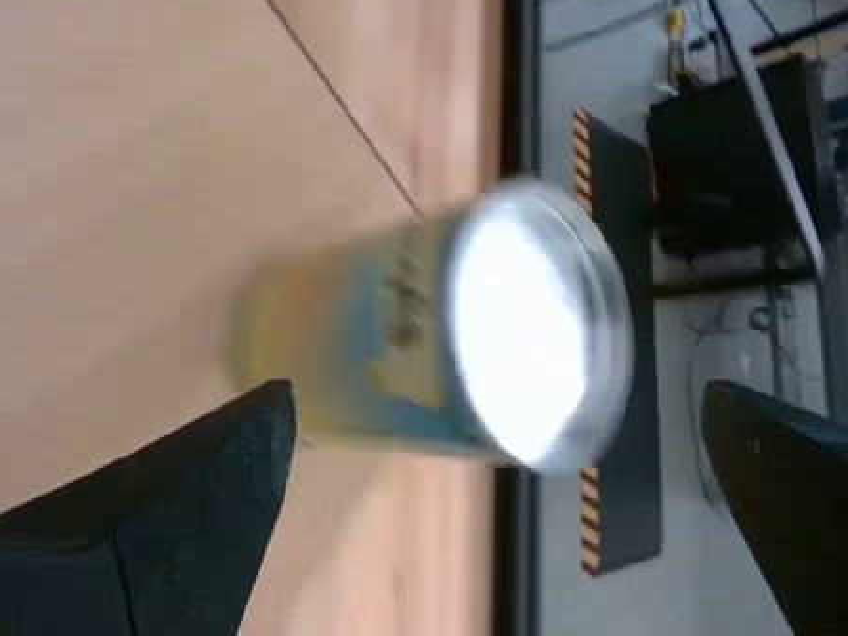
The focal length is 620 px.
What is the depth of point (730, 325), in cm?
256.9
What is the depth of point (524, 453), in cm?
13.8
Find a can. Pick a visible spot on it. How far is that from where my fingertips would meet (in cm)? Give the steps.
Where the fingertips would meet: pixel (509, 401), depth: about 10.9 cm
Can: pixel (444, 329), depth: about 13.1 cm
Forward = object depth - fingertip depth = 13.1 - 10.9 = 2.2 cm
Right of the fingertips: about -1.2 cm
Down from the fingertips: about -1.2 cm
Straight-line distance = sqrt(forward^2 + right^2 + down^2) = sqrt(2.2^2 + (-1.2)^2 + (-1.2)^2) = 2.8 cm
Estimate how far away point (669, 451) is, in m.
2.159
